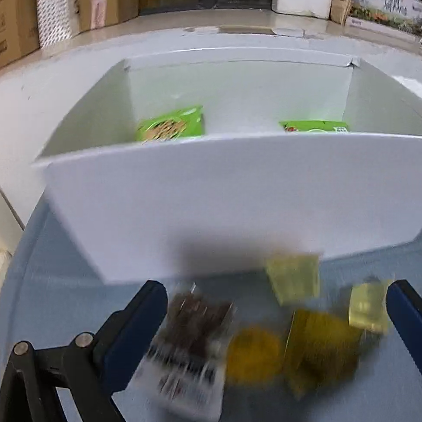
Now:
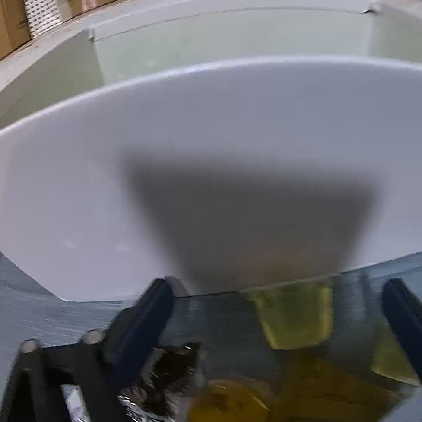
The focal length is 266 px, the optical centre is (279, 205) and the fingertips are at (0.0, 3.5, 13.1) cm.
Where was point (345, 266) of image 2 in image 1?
[326, 253]
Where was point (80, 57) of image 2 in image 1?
[118, 83]
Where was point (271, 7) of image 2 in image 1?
[274, 60]
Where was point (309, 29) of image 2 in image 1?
[302, 78]
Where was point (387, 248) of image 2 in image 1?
[356, 243]
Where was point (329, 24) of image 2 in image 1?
[318, 75]
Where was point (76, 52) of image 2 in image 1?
[116, 78]
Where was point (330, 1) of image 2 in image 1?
[320, 57]
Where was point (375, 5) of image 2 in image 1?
[356, 61]
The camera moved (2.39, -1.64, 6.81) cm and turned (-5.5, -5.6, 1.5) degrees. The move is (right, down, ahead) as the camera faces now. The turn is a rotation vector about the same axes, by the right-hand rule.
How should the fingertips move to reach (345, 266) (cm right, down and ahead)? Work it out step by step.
Match in image 1: (326, 253)
Lens distortion: small
Without the rotation = (326, 253) rotated by (5.5, 5.6, -1.5) degrees = (354, 226)
Parallax in y = 226 - 266 = -40 px
Pixels from centre = 226 - 205 = 21 px
Depth = (focal length * move down - pixels from centre * move ahead) / parallax = (266 * (-1.64) - 21 * 6.81) / (-40) = (-436.24 - 143.01) / (-40) = -579.25 / (-40) = 14.5 cm
Right of the camera ~ 3.7 cm
Down from the camera ~ 3.5 cm
Offset = (right, down, depth) - fingertips = (3.7, 3.5, 14.5) - (0.0, 3.5, 13.1) = (3.7, 0.0, 1.4) cm
Would closing now pinch that exact spot? maybe
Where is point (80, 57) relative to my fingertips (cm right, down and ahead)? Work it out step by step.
Match in image 1: (118, 83)
Lens distortion: too large to triangulate
Estimated depth ~ 15.6 cm
Right of the camera ~ -17.4 cm
Down from the camera ~ -12.9 cm
Offset = (right, down, depth) - fingertips = (-17.4, -12.9, 15.6) - (0.0, 3.5, 13.1) = (-17.4, -16.4, 2.5) cm
Would closing now pinch that exact spot? no
